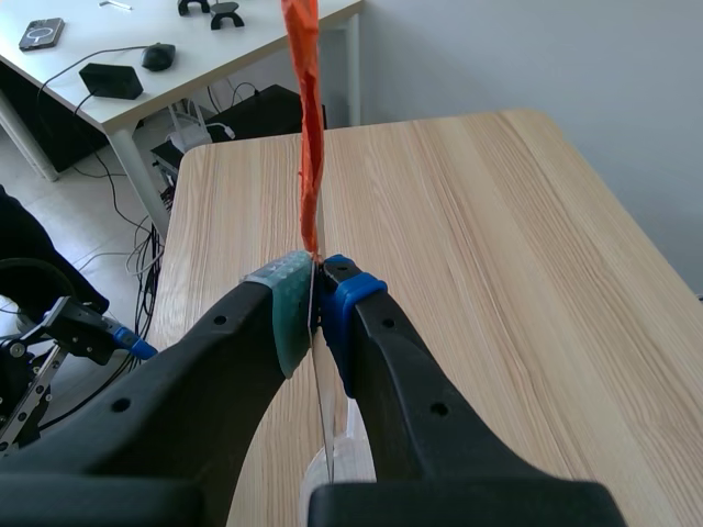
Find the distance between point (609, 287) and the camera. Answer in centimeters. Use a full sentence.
From the viewpoint of this photo, point (609, 287) is 48.7 cm away.
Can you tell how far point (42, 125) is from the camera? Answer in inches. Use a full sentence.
The depth of point (42, 125) is 65.6 in.
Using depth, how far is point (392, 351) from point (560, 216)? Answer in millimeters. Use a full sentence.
The estimated distance from point (560, 216) to point (392, 351) is 551 mm.
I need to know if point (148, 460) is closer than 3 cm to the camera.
no
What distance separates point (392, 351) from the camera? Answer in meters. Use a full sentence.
The distance between the lens and point (392, 351) is 0.079 m.
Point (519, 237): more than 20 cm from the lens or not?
yes
